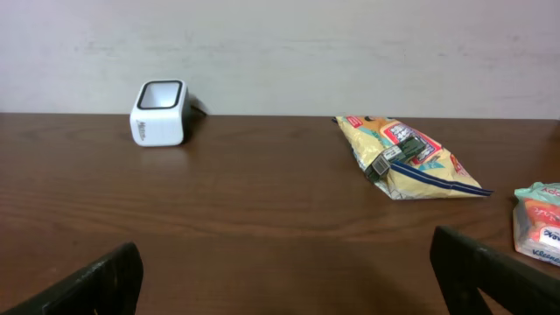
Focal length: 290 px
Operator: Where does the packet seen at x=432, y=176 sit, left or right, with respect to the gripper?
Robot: Right
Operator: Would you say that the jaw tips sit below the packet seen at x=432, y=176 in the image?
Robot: Yes
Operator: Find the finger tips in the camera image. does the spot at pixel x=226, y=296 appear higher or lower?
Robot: Lower
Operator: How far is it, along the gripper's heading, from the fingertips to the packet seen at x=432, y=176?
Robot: 23.3cm
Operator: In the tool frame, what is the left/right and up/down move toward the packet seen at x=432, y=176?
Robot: 18.8cm to the right and 9.5cm down
